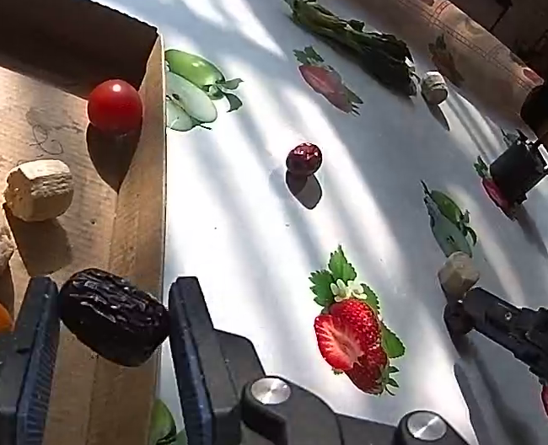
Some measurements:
How far away from the viewer does point (468, 65) sit, in inches?
=> It's 30.5 inches away.
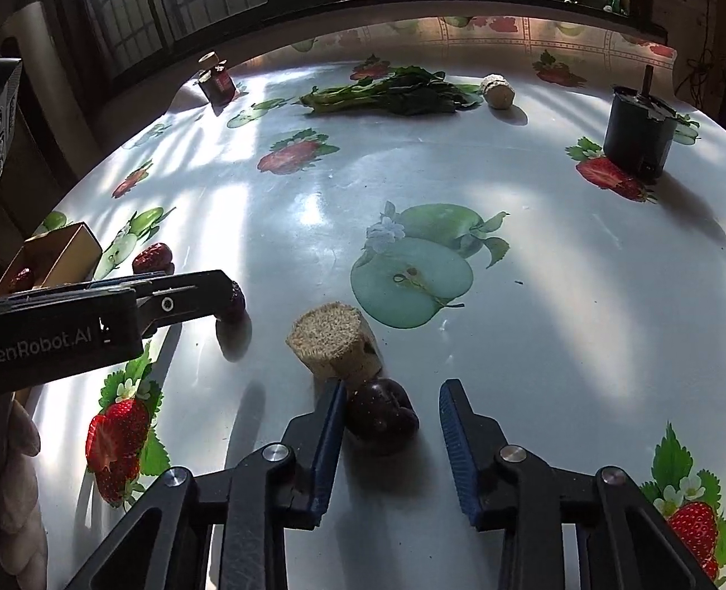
How far away from the viewer does point (325, 224) sit, in inches?
=> It's 8.0 inches away.
